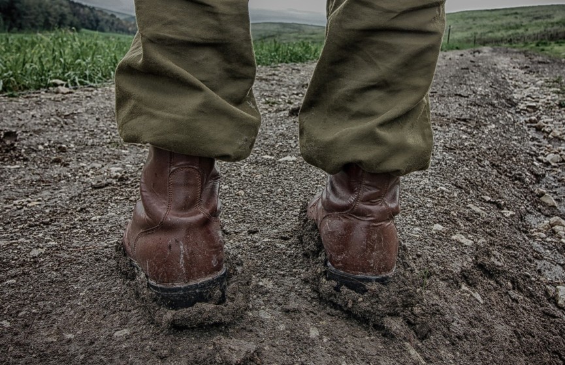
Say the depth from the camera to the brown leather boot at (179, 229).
0.706 meters
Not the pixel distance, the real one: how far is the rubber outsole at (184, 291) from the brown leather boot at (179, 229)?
0.059 meters
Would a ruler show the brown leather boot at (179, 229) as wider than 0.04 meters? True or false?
True
